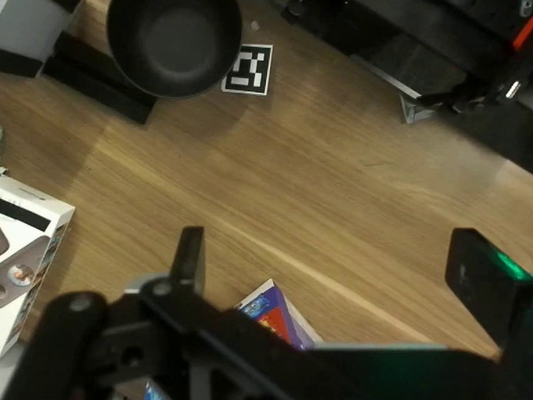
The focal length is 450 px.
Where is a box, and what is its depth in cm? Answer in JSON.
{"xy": [9, 220], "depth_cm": 61.7}
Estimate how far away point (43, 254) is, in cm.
62.9
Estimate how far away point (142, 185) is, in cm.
66.5
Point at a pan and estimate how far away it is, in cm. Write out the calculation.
Location: (175, 20)
Opposite edges: (107, 27), (241, 27)
Size in the image = 241 - 107 = 134 px
Real size ≈ 17.2 cm
Depth = focal length × real size / size in the image = 450 × 17.2 / 134 = 57.8 cm
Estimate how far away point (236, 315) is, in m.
0.10
